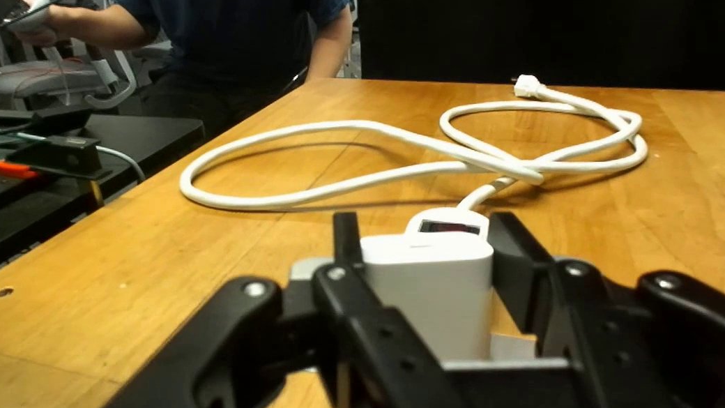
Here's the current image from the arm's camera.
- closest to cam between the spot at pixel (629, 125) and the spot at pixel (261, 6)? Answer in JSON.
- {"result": "spot at pixel (629, 125)"}
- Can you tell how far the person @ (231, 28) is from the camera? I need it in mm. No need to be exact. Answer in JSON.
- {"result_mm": 1031}
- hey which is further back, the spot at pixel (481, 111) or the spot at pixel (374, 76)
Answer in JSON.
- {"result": "spot at pixel (374, 76)"}
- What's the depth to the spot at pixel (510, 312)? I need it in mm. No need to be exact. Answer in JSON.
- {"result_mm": 157}
